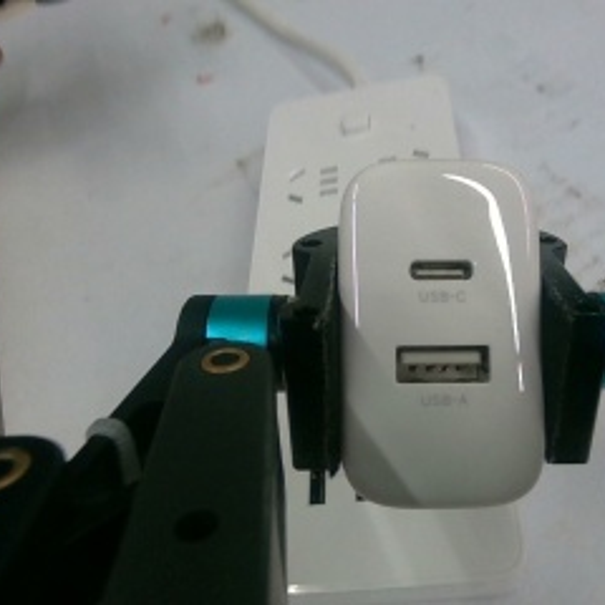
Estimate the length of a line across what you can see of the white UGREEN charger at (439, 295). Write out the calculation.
Physical size ≈ 6.0 cm
Endpoints: (436, 161), (445, 506)
Size in pixels = √((445 − 436)² + (506 − 161)²) = 345 px
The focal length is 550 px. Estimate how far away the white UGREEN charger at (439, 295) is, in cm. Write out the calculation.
Distance from the camera = focal length × physical size / size in pixels = 550 × 6.0 / 345 = 9.6 cm
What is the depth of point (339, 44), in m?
0.339
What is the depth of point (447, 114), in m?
0.239
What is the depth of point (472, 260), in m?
0.094
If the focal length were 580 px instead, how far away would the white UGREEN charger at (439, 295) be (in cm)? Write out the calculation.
Distance from the camera = focal length × physical size / size in pixels = 580 × 6.0 / 345 = 10.1 cm
